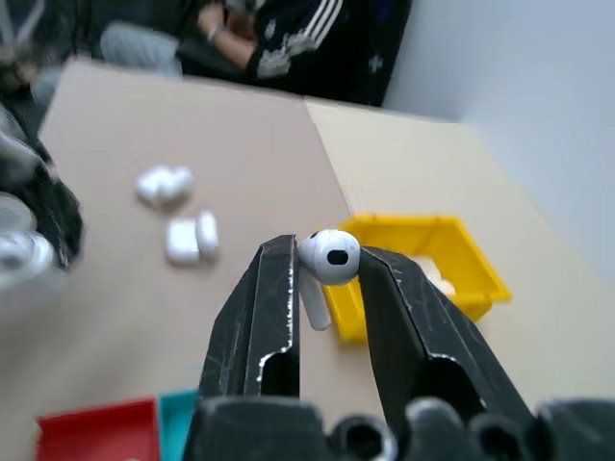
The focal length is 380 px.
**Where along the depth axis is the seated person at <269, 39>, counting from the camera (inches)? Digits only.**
37.4

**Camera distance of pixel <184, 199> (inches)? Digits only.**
17.0

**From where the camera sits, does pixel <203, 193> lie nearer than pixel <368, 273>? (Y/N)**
N

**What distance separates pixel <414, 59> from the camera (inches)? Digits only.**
38.5

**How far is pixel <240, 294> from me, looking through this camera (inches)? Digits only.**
2.8

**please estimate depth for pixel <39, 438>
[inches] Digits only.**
9.5

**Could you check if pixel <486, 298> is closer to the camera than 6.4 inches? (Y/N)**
N

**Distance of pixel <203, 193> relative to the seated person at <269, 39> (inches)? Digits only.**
26.3

